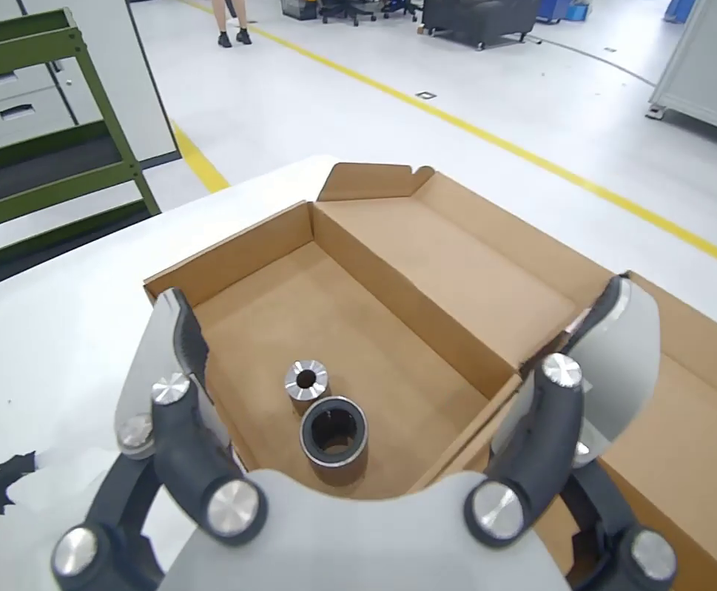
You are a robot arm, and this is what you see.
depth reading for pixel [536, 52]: 2.68 m
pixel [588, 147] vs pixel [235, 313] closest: pixel [235, 313]
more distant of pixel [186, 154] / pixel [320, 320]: pixel [186, 154]
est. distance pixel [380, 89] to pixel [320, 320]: 2.32 m
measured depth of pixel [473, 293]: 0.37 m
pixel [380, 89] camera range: 2.25 m
